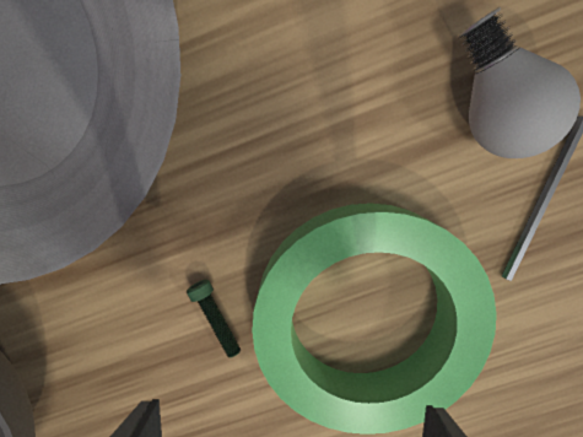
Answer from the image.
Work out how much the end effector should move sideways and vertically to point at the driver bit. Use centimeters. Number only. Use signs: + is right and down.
[+11.8, -6.4]
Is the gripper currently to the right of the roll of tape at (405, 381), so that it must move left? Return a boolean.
false
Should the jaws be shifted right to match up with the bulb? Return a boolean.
true
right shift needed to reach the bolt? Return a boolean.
false
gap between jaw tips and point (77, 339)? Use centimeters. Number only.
13.8
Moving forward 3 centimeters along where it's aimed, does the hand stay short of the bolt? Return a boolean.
true
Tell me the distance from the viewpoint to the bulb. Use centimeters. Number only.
13.4
